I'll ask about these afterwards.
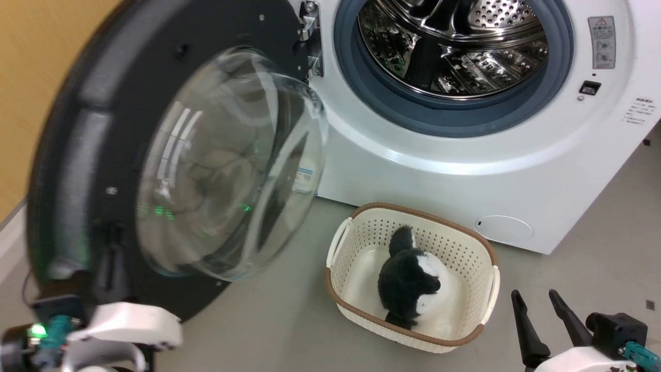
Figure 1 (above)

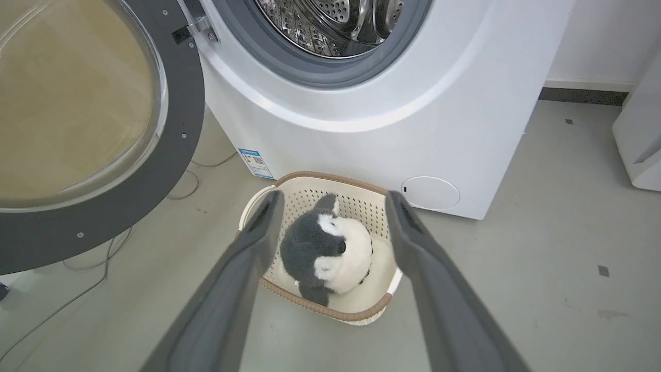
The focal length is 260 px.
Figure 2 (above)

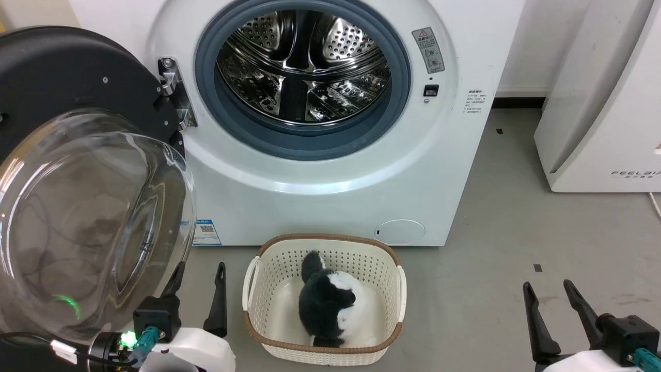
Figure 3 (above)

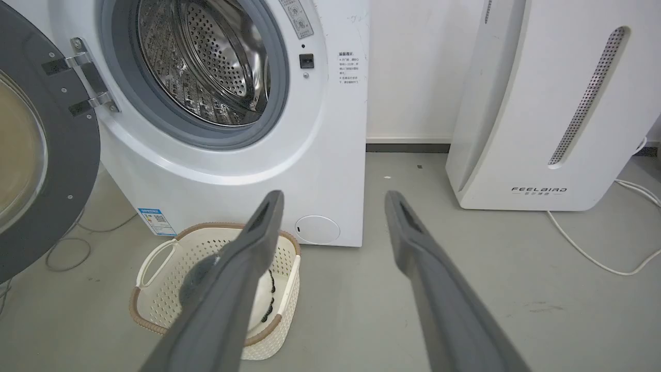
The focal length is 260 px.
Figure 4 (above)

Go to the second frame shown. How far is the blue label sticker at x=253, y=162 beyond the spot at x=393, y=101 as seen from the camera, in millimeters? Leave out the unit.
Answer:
296
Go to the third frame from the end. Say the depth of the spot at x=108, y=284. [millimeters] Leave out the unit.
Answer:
657
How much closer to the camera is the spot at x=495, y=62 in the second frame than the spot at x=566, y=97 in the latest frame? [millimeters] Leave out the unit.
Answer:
212
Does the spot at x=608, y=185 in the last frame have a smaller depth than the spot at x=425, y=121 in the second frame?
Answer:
No
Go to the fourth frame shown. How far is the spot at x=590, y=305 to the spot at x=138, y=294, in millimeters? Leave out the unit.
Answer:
943
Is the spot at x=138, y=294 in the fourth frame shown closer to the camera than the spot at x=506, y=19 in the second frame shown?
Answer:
No
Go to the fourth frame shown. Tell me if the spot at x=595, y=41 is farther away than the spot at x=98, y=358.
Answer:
No
